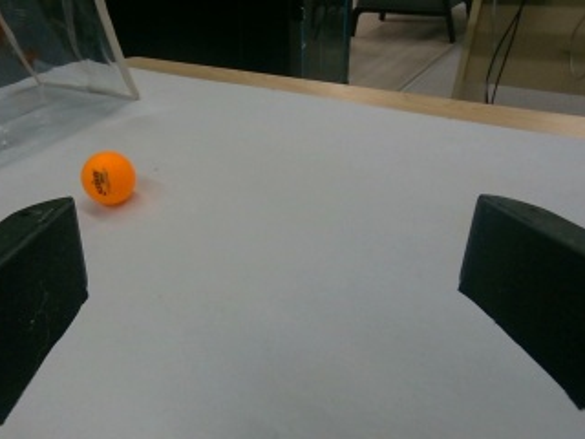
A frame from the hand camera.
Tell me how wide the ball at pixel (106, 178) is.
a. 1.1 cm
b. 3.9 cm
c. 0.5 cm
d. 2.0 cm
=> b. 3.9 cm
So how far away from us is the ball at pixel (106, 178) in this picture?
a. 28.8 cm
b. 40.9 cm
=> a. 28.8 cm
